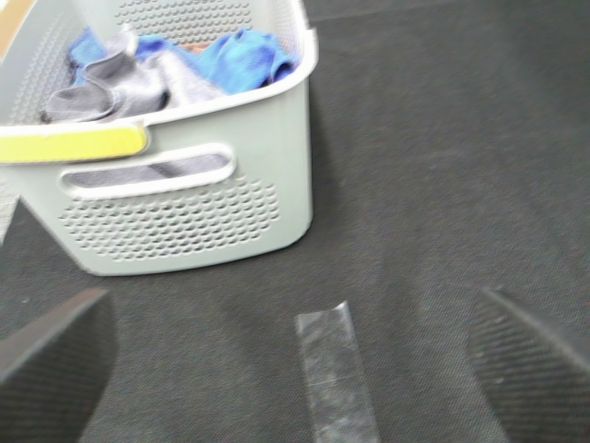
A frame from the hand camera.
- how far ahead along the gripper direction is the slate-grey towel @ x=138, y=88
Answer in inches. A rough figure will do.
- 14 inches.
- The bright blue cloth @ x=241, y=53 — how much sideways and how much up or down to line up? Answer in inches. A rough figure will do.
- 2 inches left, then 2 inches up.
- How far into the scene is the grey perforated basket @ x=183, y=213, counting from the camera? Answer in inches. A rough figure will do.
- 14 inches.
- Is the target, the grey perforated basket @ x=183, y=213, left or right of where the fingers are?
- Left.
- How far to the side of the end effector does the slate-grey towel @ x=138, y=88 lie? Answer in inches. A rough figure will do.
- 6 inches left.
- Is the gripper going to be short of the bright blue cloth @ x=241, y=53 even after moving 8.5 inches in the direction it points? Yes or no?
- Yes.
